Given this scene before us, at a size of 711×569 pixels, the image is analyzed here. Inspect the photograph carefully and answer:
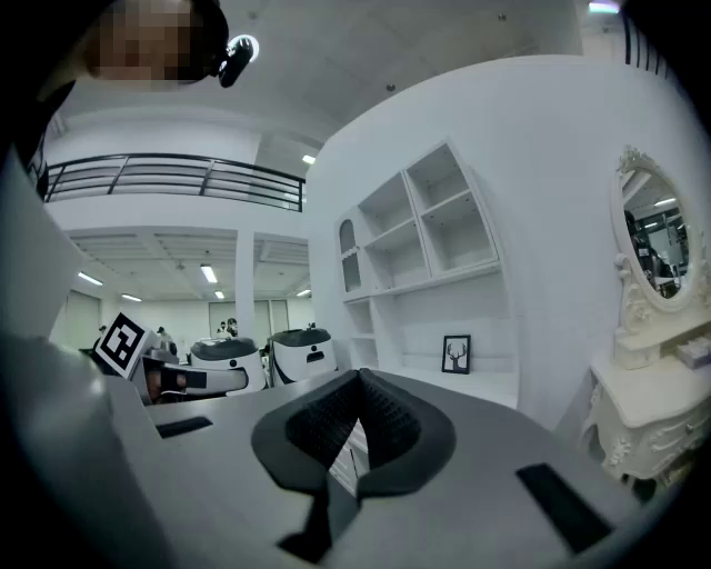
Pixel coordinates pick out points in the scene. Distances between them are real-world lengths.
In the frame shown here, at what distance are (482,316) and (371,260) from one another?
75.6 cm

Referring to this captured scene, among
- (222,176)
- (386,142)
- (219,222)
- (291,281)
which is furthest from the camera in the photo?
(291,281)

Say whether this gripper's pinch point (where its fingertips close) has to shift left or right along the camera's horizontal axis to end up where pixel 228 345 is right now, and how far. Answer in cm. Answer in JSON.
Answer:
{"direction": "left", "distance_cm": 94.6}

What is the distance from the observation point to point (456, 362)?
81.3 cm

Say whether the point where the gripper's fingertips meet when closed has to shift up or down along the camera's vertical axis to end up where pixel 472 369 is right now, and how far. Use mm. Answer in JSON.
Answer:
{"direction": "down", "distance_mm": 395}

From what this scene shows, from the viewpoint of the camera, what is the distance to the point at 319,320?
2127 millimetres

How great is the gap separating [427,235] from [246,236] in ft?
7.086

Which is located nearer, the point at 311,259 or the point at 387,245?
the point at 387,245

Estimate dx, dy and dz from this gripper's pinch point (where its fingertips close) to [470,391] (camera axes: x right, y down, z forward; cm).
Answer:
(49.1, 40.3, 47.9)

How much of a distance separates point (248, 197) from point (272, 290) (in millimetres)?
2199

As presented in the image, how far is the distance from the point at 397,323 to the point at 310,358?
0.814 metres

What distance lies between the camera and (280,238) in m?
2.300

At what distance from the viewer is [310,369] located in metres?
1.343

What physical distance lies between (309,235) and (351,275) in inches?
63.52

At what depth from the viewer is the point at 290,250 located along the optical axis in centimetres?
309.2

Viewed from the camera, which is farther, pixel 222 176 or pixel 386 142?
pixel 222 176

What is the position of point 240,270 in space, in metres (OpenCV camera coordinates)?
(-1.434, -0.203, 1.766)

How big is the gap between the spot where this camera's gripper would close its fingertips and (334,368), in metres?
1.601

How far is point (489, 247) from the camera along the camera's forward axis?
0.740 meters

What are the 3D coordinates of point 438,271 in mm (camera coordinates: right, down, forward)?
(385, -77, 775)

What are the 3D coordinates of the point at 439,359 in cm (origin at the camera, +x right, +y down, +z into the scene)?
(48.8, 44.2, 92.6)

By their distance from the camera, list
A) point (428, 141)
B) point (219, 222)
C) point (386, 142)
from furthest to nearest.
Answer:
1. point (219, 222)
2. point (386, 142)
3. point (428, 141)

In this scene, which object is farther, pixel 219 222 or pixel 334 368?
pixel 219 222

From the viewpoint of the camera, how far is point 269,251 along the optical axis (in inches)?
114.92

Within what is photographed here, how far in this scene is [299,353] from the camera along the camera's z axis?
1325 millimetres

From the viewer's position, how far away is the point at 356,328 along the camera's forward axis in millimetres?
1263

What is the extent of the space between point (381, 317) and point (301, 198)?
2771 millimetres
